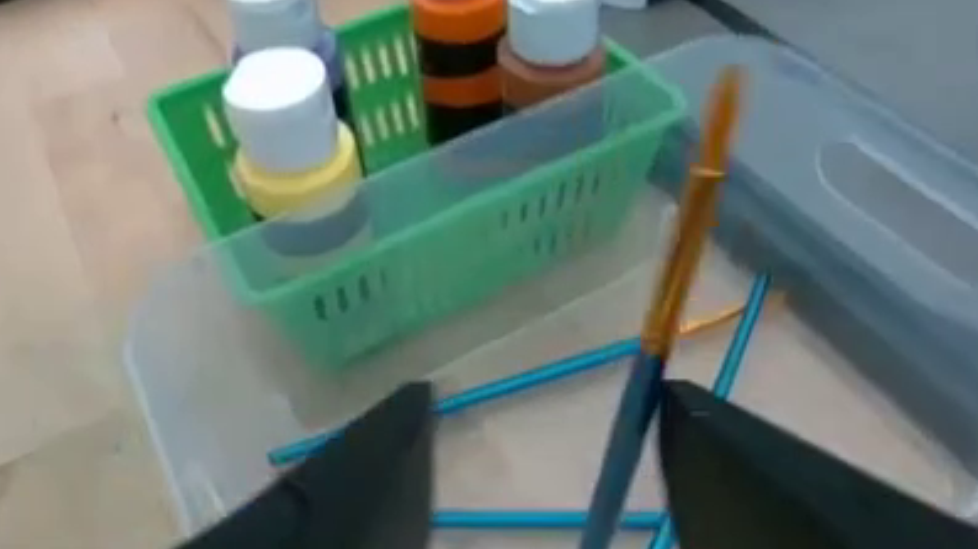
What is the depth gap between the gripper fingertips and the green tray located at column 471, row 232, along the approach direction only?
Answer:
127mm
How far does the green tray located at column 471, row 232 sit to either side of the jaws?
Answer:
Left: 10mm
